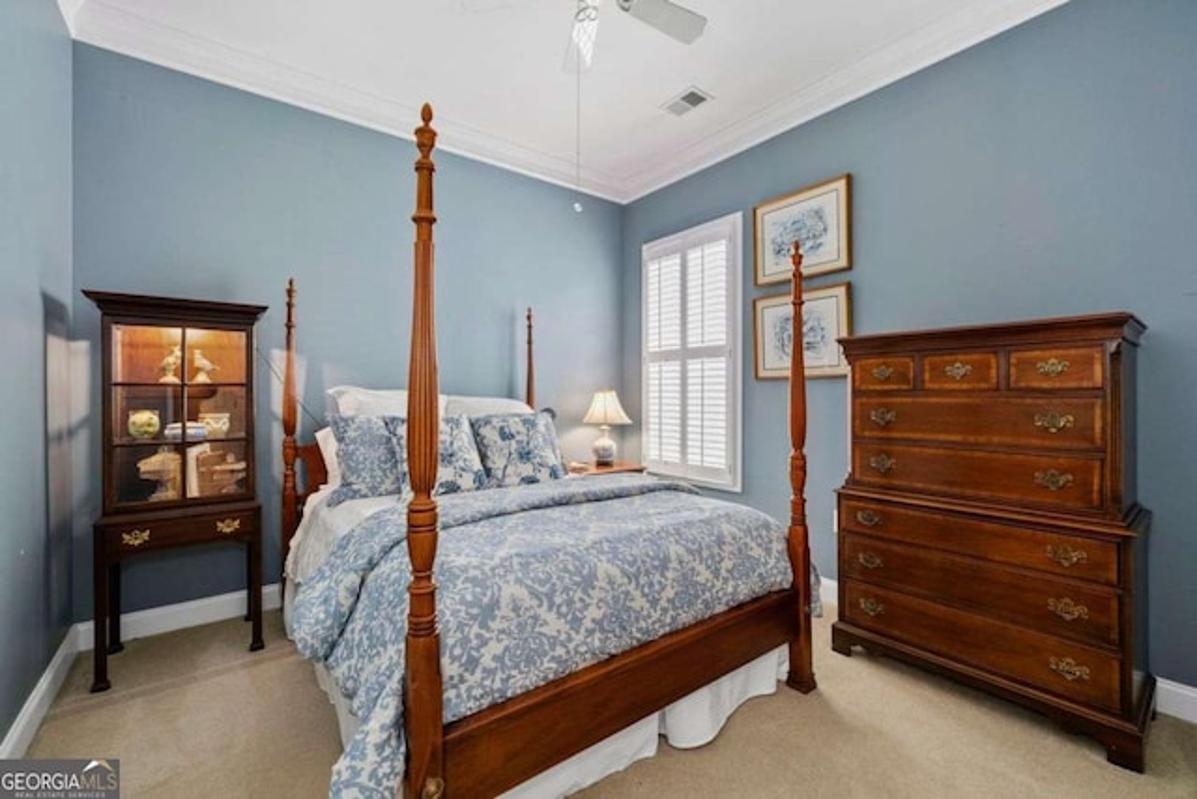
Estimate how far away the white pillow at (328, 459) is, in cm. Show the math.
Endpoints: (323, 428), (338, 485)
Actual size ~ 32.1 cm
Size in pixels = sqrt((338 - 323)**2 + (485 - 428)**2) = 59 px
Focal length ~ 540 px
Depth = focal length * actual size / size in pixels = 540 * 32.1 / 59 = 293.8 cm
